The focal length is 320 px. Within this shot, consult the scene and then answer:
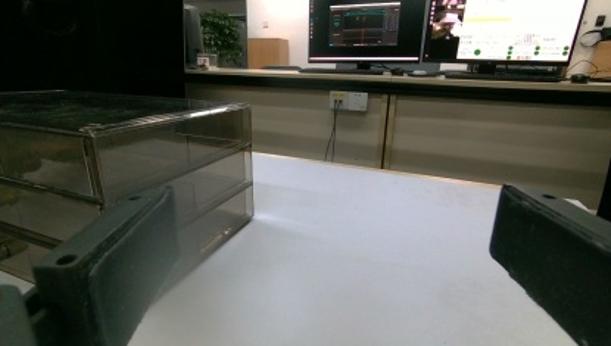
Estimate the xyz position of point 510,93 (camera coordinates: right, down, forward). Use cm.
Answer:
(63.2, -24.5, 98.0)

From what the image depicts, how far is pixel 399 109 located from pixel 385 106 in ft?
0.170

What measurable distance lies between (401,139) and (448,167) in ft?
0.613

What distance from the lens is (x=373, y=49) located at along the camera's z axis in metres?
1.325

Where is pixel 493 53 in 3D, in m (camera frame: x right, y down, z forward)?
(0.695, -0.440, 1.172)

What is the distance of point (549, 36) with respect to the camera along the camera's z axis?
1.103 metres

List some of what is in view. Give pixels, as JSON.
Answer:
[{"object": "box", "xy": [118, 167]}]

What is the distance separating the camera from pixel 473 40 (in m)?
1.184

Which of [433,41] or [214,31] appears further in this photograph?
[214,31]

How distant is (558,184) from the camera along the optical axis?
99.5 cm

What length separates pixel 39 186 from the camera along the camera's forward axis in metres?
0.194

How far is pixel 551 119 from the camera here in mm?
961

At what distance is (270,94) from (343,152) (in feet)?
1.229

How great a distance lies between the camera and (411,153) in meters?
1.140

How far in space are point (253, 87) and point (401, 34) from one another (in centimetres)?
62.7

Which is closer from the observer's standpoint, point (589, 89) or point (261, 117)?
point (589, 89)

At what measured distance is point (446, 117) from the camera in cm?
106.6
